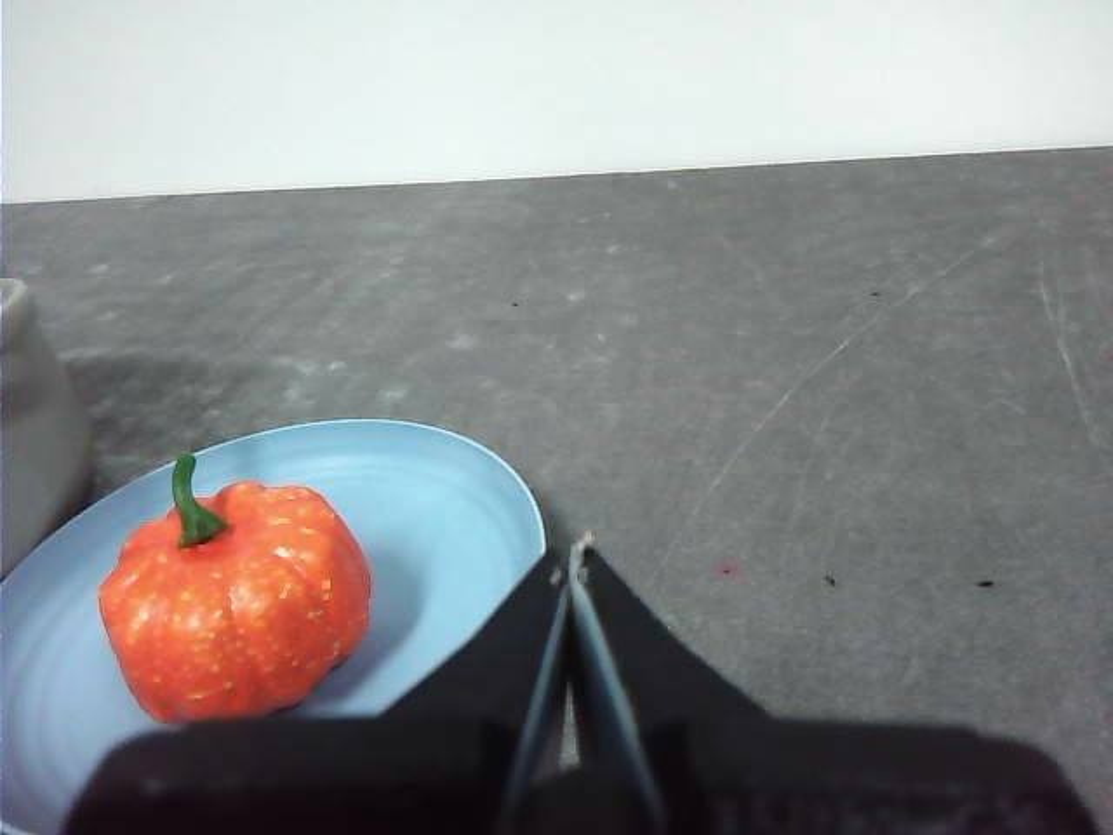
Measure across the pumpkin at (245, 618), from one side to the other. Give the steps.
Physical size ≈ 5.6 cm
Edge pixels: (211, 540), (283, 706)
Size in the image = √((283 - 211)² + (706 - 540)²) = 181 px
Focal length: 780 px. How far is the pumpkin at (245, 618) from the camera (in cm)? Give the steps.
Distance from the camera = focal length · physical size / size in the image = 780 · 5.6 / 181 = 24.1 cm
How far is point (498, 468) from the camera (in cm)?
32.2
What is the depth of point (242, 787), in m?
0.052
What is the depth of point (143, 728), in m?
0.256
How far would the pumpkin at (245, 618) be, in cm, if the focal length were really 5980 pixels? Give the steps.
Distance from the camera = focal length · physical size / size in the image = 5980 · 5.6 / 181 = 185.0 cm
